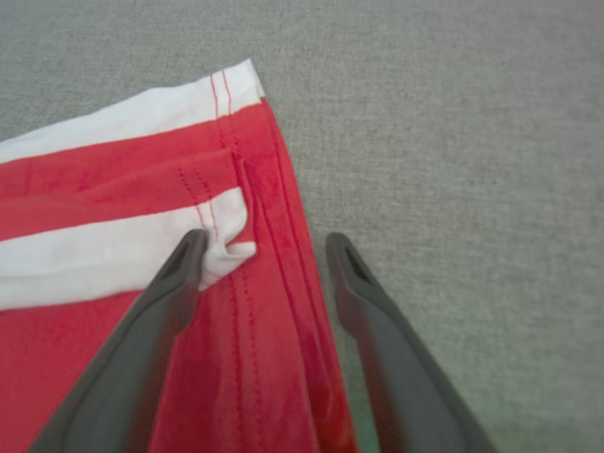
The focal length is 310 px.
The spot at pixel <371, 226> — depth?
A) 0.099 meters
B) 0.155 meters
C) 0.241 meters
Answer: A
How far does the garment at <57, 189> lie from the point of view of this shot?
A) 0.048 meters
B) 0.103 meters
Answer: B
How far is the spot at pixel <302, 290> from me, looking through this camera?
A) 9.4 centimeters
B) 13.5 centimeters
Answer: A
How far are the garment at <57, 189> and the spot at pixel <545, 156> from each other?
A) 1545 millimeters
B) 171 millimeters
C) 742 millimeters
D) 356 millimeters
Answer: B
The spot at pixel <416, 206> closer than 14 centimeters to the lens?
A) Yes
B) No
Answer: A
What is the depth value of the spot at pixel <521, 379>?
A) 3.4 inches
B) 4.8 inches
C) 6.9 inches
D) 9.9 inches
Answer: A
